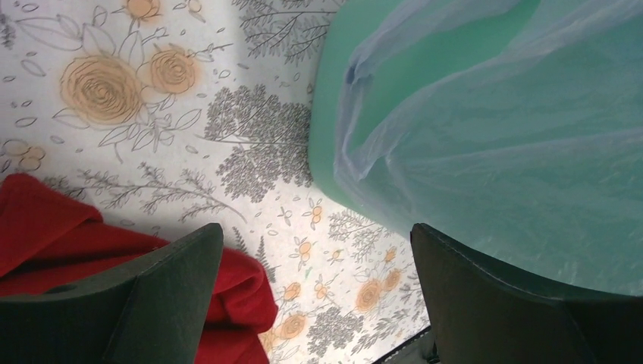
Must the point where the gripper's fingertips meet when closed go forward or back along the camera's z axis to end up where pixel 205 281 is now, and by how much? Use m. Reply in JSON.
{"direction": "back", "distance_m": 0.025}

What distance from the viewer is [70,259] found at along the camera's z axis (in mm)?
171

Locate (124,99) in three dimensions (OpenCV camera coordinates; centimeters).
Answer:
(-11.8, -5.1, 19.2)

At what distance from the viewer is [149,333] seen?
85 millimetres

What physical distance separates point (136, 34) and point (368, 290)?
1.078 feet

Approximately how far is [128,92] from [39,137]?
51 mm

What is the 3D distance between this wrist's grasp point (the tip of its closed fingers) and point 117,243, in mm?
123

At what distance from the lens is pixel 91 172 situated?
0.190 m

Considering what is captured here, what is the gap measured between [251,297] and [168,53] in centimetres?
18.4

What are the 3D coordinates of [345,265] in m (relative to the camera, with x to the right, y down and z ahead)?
(0.024, 0.084, 0.347)

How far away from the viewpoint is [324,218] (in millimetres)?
313

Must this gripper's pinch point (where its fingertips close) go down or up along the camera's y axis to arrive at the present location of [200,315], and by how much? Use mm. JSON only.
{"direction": "down", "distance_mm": 30}

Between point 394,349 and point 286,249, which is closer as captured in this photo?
point 286,249

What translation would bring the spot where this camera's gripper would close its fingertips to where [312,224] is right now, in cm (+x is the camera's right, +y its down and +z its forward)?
(-0.8, 1.8, 15.6)

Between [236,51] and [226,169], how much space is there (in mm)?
83

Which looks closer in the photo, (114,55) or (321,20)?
(114,55)

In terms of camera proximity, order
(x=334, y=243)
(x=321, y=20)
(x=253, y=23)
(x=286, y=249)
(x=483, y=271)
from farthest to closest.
(x=334, y=243)
(x=286, y=249)
(x=321, y=20)
(x=253, y=23)
(x=483, y=271)

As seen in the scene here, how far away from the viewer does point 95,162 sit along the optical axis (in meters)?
0.190

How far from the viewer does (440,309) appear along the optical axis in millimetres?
114

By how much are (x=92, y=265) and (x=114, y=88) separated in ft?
0.328

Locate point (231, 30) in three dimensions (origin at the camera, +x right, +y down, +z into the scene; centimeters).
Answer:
(-6.2, -10.5, 22.1)

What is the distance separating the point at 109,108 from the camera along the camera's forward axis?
189 mm

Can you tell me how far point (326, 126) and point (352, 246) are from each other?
5.83 inches

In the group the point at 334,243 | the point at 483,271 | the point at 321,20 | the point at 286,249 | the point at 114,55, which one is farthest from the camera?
the point at 334,243

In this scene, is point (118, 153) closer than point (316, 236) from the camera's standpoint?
Yes

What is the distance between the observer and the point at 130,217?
20.9cm

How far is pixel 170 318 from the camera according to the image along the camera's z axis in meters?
0.097
